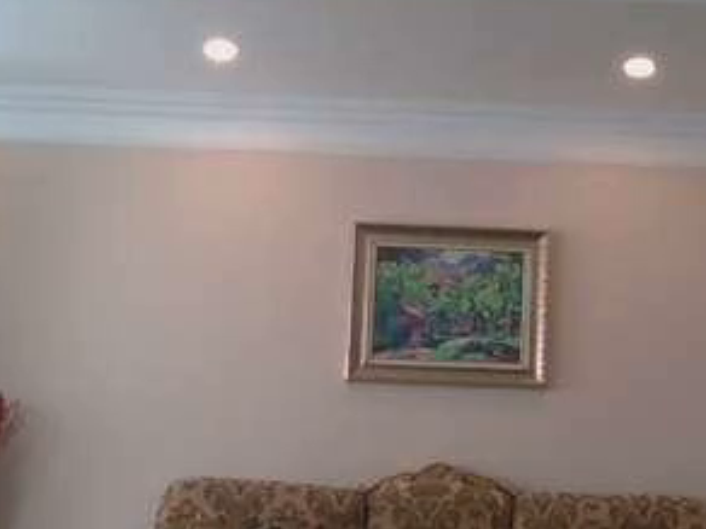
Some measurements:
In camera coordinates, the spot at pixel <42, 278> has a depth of 3.95 m.
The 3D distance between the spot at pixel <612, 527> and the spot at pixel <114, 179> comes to 2.40 m.
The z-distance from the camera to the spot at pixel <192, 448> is 3.76 m.
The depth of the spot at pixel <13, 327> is 3.92 m.
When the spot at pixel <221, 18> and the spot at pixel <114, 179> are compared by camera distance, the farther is the spot at pixel <114, 179>.
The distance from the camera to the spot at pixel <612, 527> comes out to 3.23 m.
